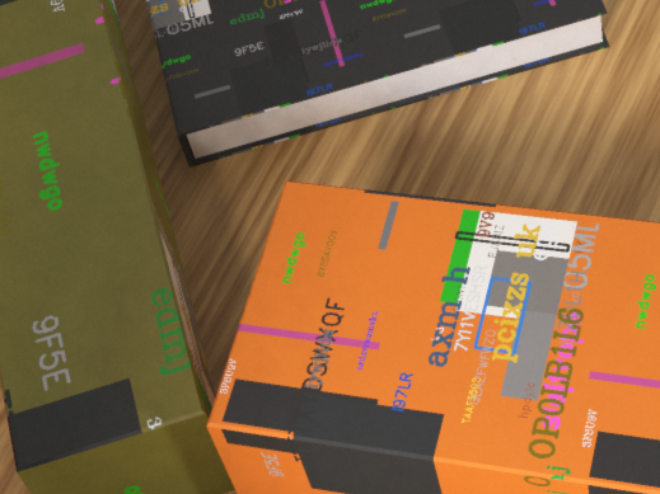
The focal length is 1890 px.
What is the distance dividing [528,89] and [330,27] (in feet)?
0.207

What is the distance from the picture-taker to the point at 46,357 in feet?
1.617

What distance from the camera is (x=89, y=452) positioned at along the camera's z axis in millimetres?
477

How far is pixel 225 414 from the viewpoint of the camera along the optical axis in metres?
0.453

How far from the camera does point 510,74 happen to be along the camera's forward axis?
0.575 metres

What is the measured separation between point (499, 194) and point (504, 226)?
3.22 inches

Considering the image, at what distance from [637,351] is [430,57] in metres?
0.150

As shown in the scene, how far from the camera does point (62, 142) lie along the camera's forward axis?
533 millimetres

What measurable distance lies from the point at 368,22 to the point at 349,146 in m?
0.039

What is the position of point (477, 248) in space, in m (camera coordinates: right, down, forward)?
(0.036, 0.000, 0.468)

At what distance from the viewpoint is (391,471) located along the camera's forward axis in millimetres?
448

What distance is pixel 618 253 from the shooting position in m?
0.460

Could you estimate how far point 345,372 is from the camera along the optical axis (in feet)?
1.490

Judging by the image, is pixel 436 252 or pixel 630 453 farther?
pixel 436 252

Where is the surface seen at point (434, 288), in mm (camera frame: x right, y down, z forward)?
(26, 10, 463)
